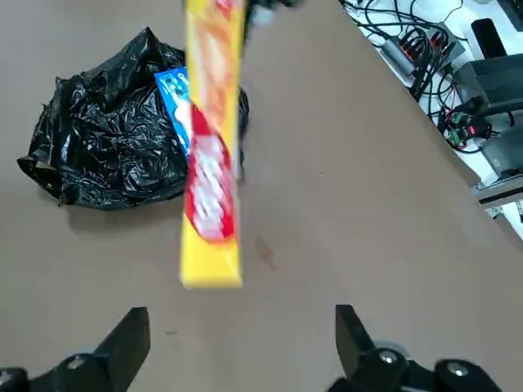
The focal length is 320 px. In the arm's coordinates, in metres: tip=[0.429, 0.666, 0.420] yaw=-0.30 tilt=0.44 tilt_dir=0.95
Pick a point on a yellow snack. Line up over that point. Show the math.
Yellow snack: pixel (209, 265)
Going straight down, the gripper lands at: (224, 298)
Offset right in the image: about -0.019 m
Offset up in the image: about 0.024 m
Image right, in the arm's axes = (cos(yaw), sin(yaw)) = (cos(-0.30), sin(-0.30)) = (0.955, -0.296)
Image up, in the arm's axes = (-sin(yaw), cos(yaw)) = (0.296, 0.955)
Move = offset right * image right + offset up * image up = -0.019 * (0.955, -0.296) + 0.024 * (0.296, 0.955) = (-0.011, 0.029) m
Goal = tip + move = (0.429, 0.666) + (-0.011, 0.029) = (0.418, 0.695) m
Length of the move = sqrt((-0.011)^2 + 0.029^2) = 0.031 m
Lined up already (within 0.02 m)? 0.031 >= 0.02, so no
